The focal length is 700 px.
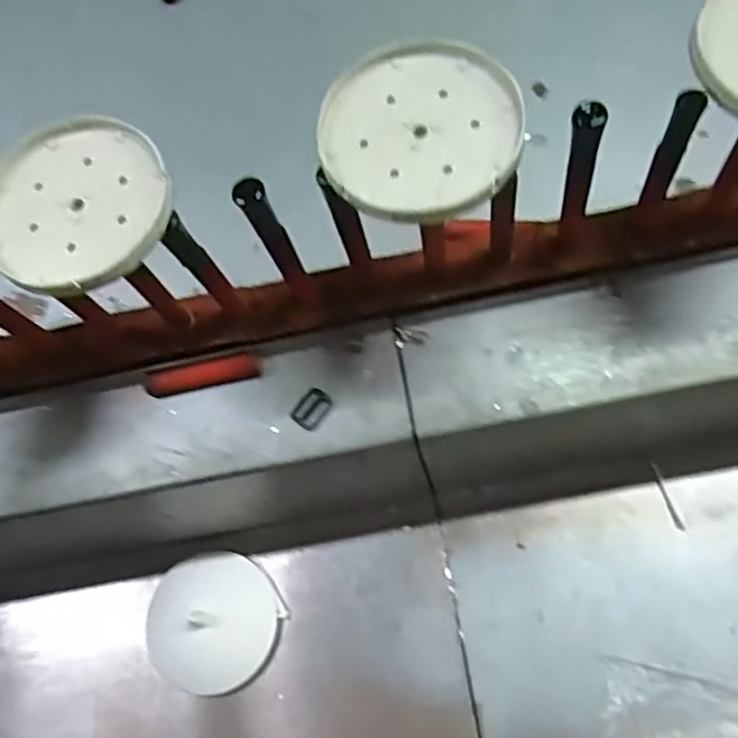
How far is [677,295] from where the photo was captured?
51.6cm

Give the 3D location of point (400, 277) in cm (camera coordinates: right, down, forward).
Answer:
(2.4, -6.9, 52.8)

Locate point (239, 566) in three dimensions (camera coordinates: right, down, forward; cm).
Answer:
(-12.2, 18.6, 65.7)

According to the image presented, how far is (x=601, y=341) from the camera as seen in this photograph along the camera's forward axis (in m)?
0.517

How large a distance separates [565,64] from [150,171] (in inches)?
17.32

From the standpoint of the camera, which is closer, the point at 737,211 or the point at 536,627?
the point at 737,211

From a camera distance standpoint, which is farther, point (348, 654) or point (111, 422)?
point (348, 654)

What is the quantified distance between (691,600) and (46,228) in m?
0.588

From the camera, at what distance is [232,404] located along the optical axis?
54.6 centimetres

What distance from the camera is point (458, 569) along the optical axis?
0.649 meters

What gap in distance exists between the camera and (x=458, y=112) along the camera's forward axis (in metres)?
0.383

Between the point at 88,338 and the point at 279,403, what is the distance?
16.4 cm

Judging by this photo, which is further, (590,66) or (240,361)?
(590,66)

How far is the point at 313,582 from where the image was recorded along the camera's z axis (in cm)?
66.9

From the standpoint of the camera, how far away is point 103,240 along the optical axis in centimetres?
39.3

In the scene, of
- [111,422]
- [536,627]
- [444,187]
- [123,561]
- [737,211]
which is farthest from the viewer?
[123,561]

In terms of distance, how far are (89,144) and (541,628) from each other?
0.526m

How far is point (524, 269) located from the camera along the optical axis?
52.3 centimetres

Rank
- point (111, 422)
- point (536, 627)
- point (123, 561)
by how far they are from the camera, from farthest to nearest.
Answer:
1. point (123, 561)
2. point (536, 627)
3. point (111, 422)

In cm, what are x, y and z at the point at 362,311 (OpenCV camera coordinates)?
(-0.5, -4.4, 53.8)

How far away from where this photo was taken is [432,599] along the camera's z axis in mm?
644

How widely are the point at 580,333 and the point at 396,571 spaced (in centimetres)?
28.8

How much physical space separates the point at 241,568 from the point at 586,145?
0.472 meters
